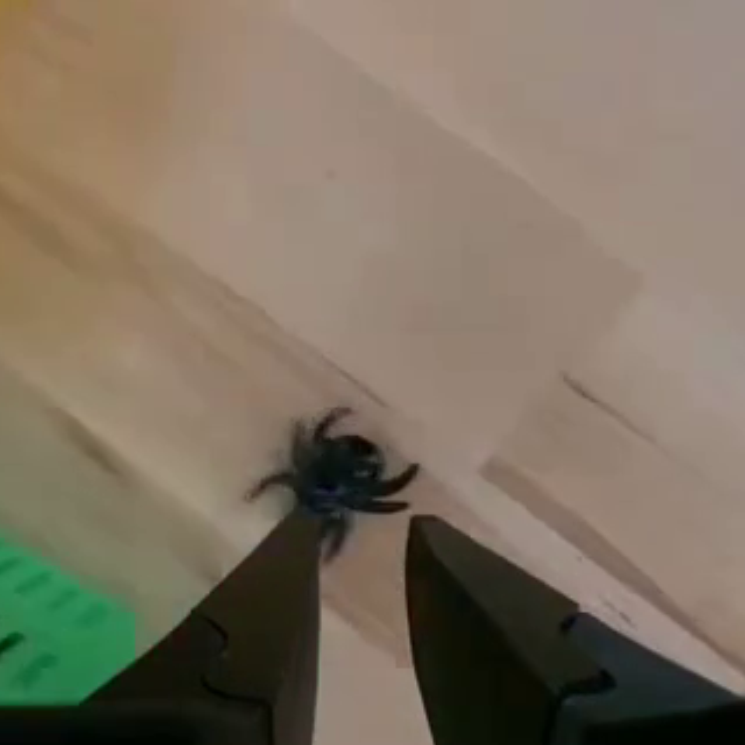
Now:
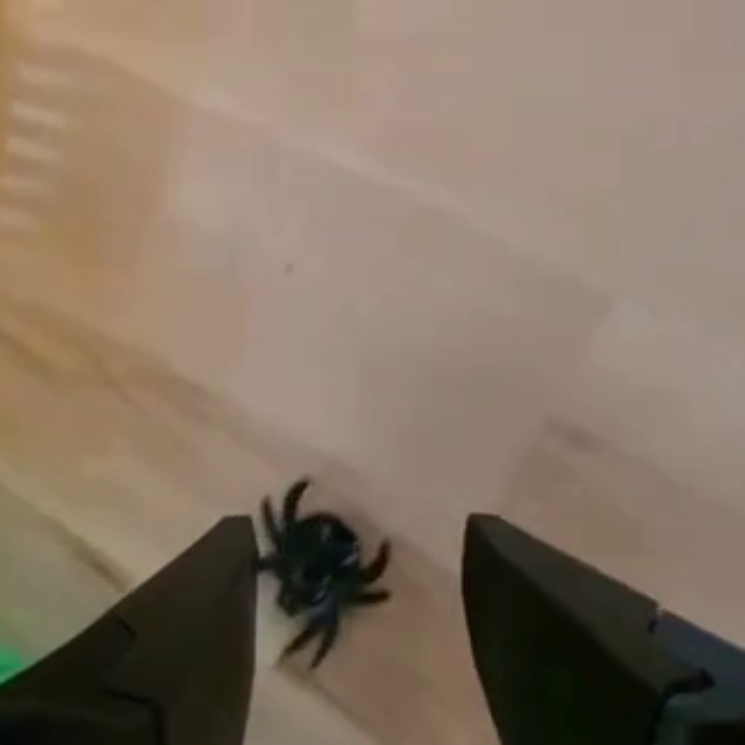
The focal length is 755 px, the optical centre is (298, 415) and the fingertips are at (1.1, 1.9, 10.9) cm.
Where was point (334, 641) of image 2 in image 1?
[342, 546]
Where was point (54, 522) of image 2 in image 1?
[53, 406]
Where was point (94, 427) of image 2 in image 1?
[109, 315]
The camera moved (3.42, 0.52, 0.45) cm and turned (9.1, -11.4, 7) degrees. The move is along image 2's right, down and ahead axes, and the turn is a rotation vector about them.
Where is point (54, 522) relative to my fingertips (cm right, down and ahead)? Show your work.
In image 1: (53, 406)
Lens distortion: small
Without the rotation = (53, 406) rotated by (-9.1, 11.4, -7) degrees = (217, 545)
Disparity in x = 217 − 54 = 163 px
Pixels from centre = 217 − 298 = -81 px
Depth = (focal length × move right − pixels from centre × move ahead) ÷ disparity = (755 × 3.42 − (-81) × 0.45) ÷ 163 = (2582.1 − (-36.45)) ÷ 163 = 2618.55 ÷ 163 = 16.1 cm
Right of the camera = (x − centre x) × depth ÷ focal length = (54 − 298) × 16.1 ÷ 755 = -5.2 cm
Down from the camera = (y − centre y) × depth ÷ focal length = (522 − 415) × 16.1 ÷ 755 = 2.3 cm
Offset = (right, down, depth) − fingertips = (-5.2, 2.3, 16.1) − (1.1, 1.9, 10.9) = (-6.3, 0.4, 5.2) cm
Between the fingers? no
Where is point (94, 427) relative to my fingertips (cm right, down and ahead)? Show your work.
In image 1: (109, 315)
Lens distortion: small
Without the rotation = (109, 315) rotated by (-9.1, 11.4, -7) degrees = (261, 451)
Disparity in x = 261 − 94 = 167 px
Pixels from centre = 261 − 298 = -37 px
Depth = (focal length × move right − pixels from centre × move ahead) ÷ disparity = (755 × 3.42 − (-37) × 0.45) ÷ 167 = (2582.1 − (-16.65)) ÷ 167 = 2598.75 ÷ 167 = 15.6 cm
Right of the camera = (x − centre x) × depth ÷ focal length = (94 − 298) × 15.6 ÷ 755 = -4.2 cm
Down from the camera = (y − centre y) × depth ÷ focal length = (427 − 415) × 15.6 ÷ 755 = 0.2 cm
Offset = (right, down, depth) − fingertips = (-4.2, 0.2, 15.6) − (1.1, 1.9, 10.9) = (-5.3, -1.7, 4.7) cm
Between the fingers? no
